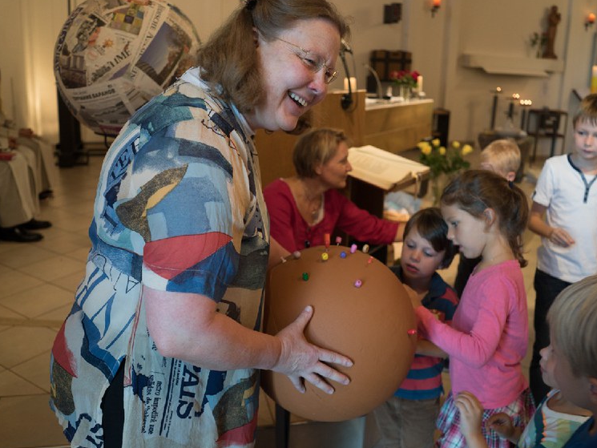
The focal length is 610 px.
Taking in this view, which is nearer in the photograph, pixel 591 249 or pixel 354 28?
pixel 591 249

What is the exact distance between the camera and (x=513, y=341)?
1.84 metres

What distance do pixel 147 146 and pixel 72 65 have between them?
6.93ft

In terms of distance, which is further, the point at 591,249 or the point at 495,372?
the point at 591,249

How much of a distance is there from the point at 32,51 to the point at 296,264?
7759mm

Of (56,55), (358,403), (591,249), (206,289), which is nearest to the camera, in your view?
(206,289)

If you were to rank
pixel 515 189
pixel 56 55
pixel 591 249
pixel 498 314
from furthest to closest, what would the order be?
pixel 56 55
pixel 591 249
pixel 515 189
pixel 498 314

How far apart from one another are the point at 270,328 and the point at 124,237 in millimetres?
427

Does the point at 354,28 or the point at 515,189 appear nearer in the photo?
the point at 515,189

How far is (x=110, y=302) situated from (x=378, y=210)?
2.66 m

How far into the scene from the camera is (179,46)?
9.93 ft

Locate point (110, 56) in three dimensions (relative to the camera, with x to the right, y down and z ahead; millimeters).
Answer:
(-878, -785, 2899)

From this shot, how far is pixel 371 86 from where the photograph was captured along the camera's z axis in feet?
33.1

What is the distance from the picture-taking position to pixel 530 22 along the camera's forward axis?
11.9 metres

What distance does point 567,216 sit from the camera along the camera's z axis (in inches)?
104

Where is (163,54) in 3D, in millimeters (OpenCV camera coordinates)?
(-652, -819, 2973)

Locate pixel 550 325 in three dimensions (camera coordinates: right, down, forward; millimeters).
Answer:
(488, 197, 1173)

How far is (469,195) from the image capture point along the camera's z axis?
1857mm

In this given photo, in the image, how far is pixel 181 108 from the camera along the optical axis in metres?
1.17

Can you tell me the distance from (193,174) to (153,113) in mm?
187

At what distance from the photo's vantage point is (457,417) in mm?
1868

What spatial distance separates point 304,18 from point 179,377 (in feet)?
2.58

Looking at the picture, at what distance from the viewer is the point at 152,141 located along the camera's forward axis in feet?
3.73
